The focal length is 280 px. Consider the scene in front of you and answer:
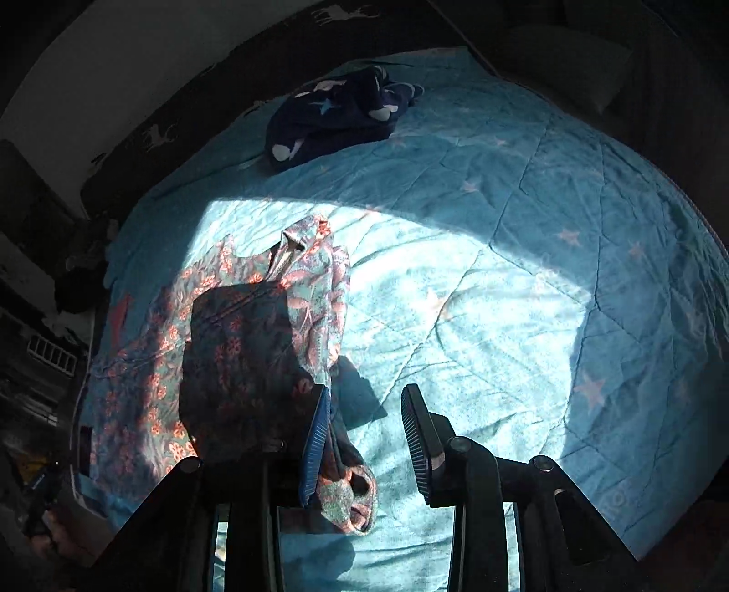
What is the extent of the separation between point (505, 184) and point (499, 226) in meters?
0.078

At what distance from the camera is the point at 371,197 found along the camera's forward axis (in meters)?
0.293

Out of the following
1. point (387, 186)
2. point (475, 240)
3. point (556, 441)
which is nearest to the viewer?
point (556, 441)

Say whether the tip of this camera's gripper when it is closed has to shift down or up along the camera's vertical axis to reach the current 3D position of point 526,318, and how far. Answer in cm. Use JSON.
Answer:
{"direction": "up", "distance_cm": 3.8}

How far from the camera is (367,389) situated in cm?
19.1

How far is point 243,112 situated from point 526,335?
1.095 metres

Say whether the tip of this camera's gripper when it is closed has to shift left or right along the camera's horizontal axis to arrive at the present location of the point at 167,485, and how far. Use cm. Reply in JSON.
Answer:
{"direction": "left", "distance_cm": 5.7}

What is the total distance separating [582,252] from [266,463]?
296 millimetres

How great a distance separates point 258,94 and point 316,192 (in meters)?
0.826

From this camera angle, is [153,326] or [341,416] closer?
[341,416]

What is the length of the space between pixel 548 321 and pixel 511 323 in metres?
0.034

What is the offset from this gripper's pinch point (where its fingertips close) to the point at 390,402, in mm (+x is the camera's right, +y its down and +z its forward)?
(15, 18, 52)

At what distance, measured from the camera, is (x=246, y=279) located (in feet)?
0.902

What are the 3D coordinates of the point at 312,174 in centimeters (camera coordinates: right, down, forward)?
(-7.8, -21.0, 36.2)

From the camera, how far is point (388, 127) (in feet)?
1.164

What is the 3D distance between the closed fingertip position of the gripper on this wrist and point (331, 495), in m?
0.062

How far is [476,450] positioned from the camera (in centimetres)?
7.3

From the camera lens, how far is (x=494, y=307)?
19.4 cm

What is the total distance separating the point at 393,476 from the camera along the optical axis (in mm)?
157

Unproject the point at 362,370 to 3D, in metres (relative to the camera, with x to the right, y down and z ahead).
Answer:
(-0.003, 0.036, 0.199)

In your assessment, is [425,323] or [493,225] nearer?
[425,323]

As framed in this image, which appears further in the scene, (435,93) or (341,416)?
(435,93)

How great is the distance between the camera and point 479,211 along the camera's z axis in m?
0.248

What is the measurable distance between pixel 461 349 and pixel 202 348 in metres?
0.242

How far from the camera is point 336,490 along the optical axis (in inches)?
5.16

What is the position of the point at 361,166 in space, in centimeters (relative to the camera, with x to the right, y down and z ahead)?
(-0.7, -20.4, 33.5)

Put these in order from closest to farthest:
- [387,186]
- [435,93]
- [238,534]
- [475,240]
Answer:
[238,534]
[475,240]
[387,186]
[435,93]
